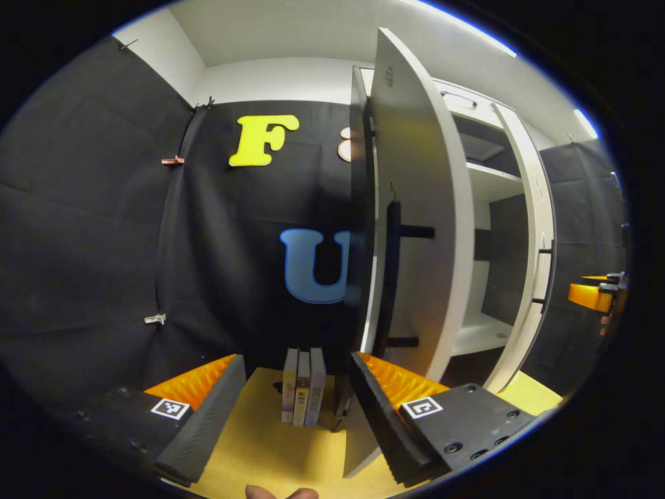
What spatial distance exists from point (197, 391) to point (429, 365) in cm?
15.0

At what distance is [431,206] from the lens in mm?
163

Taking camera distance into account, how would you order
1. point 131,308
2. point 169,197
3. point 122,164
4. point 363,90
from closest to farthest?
point 363,90 < point 122,164 < point 131,308 < point 169,197

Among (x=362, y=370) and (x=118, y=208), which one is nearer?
(x=362, y=370)

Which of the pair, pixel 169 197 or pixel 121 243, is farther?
pixel 169 197

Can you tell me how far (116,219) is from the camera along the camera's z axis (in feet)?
1.408

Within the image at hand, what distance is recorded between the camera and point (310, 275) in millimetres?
843

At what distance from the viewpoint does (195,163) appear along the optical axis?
735 mm

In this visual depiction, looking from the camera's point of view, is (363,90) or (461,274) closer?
(461,274)

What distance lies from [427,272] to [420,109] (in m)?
0.164

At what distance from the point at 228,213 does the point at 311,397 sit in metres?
0.773

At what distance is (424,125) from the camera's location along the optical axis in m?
0.153

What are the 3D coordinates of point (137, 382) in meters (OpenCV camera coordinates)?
(-0.685, 0.569, 0.421)

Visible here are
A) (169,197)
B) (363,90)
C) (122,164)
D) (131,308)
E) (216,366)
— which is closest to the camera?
(216,366)

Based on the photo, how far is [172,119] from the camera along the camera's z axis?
23.22 inches

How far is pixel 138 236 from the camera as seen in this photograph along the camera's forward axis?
54.1cm

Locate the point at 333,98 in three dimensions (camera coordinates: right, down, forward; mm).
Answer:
(46, -855, 865)

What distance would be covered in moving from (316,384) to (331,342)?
414mm

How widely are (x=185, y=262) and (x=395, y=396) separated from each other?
0.877 meters

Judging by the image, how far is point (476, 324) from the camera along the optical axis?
21.57 inches

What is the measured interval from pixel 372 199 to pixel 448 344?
295 millimetres

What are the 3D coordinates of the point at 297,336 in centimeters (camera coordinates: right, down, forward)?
(-13.2, 40.3, 83.2)

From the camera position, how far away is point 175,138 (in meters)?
0.649
